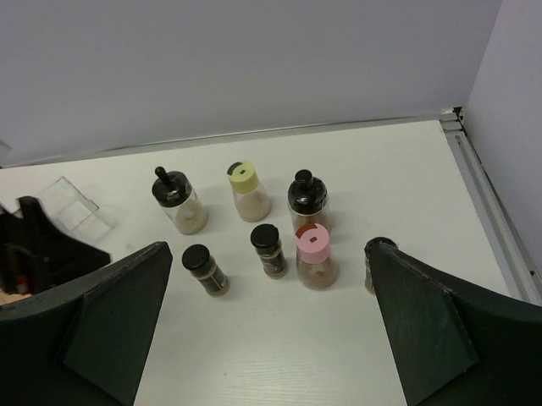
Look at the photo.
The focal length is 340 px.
[INFO] the rounder black-capped jar @ (198, 260) width, estimated (cm): 3
[INFO] the pink-capped jar @ (317, 268) / the rounder black-capped jar @ (198, 260) distance (cm): 16
